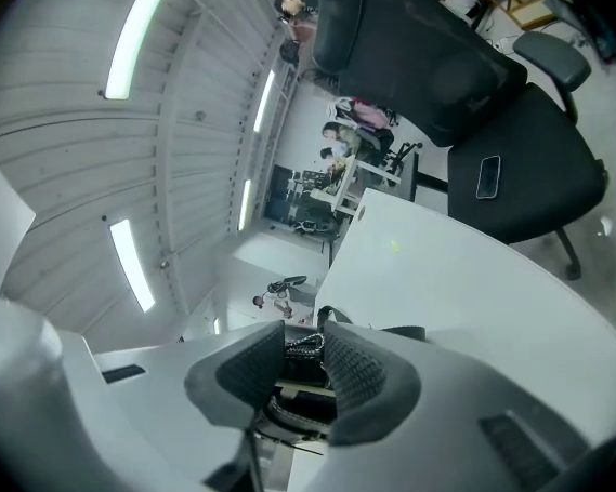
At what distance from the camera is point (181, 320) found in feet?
8.369

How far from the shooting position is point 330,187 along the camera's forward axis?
1.702 m

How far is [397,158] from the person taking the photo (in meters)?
1.778

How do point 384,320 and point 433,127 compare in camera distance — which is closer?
point 384,320

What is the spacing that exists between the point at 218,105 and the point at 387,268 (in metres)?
3.052

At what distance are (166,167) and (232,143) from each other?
5.558ft

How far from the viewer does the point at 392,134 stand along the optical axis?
60.73 inches

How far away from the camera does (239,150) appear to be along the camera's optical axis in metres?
2.984

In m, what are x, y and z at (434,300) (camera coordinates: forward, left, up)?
(0.149, -0.138, -0.060)

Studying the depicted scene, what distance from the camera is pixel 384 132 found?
1.514 metres

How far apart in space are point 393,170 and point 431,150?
22.39 inches

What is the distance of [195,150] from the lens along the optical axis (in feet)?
6.162

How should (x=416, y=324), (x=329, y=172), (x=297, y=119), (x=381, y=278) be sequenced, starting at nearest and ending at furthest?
(x=416, y=324)
(x=381, y=278)
(x=329, y=172)
(x=297, y=119)

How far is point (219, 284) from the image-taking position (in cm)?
378.8

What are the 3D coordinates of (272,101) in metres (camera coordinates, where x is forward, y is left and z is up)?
(2.929, 0.807, 3.306)

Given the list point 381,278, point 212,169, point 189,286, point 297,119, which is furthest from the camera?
point 297,119

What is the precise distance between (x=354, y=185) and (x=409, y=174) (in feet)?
6.711

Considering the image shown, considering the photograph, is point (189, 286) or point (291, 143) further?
point (291, 143)

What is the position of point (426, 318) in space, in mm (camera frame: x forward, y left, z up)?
(151, -131, -81)

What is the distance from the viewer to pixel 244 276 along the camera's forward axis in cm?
353.3

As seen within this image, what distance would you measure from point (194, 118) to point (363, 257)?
2.652 meters

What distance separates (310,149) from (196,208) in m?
2.992

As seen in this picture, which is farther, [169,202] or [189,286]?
[189,286]
